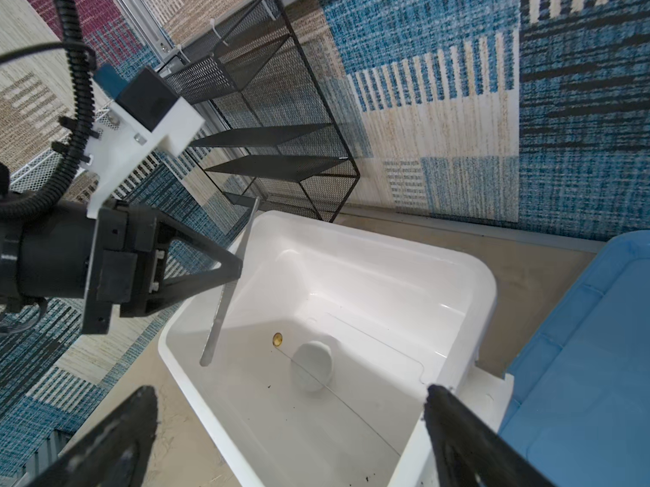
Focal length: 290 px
how far forward must the claw go to be level with the blue lid @ (606, 421)
around 9.9cm
What's the left-right separation from the fingertips to the blue lid @ (606, 421)?
right by 28.5cm
